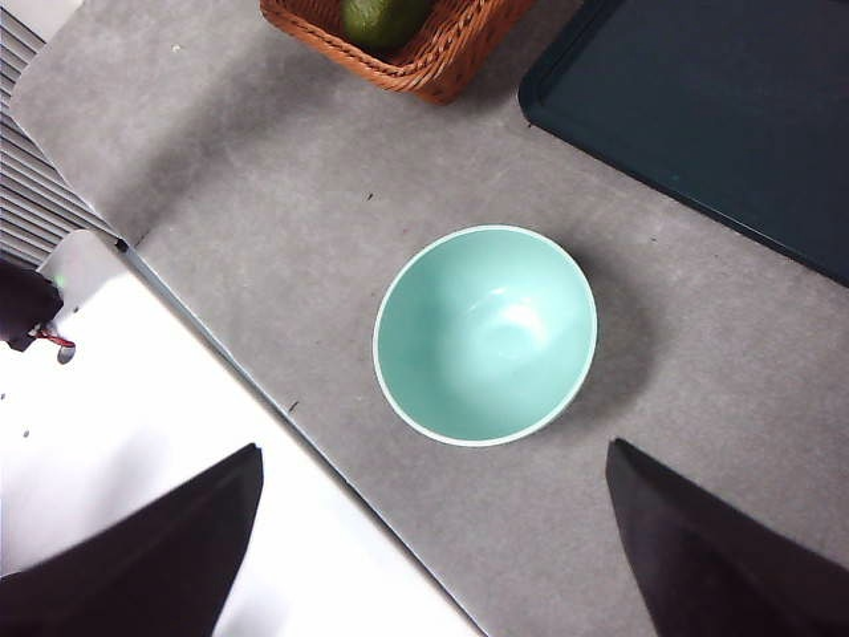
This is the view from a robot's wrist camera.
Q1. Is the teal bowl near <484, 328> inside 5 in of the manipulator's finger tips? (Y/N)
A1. N

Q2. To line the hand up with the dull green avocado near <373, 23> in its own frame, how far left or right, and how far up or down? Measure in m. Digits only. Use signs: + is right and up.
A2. [-0.045, 0.113]

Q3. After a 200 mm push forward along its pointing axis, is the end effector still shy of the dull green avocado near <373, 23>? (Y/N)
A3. Y

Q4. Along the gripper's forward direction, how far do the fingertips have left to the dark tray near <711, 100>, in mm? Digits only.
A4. 278

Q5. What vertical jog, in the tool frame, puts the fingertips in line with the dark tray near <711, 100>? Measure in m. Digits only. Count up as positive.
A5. 0.063

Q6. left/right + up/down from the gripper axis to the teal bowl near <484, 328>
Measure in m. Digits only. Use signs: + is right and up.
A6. [0.030, -0.066]

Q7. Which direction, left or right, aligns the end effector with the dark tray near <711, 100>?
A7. right

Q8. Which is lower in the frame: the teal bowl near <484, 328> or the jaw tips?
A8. the jaw tips

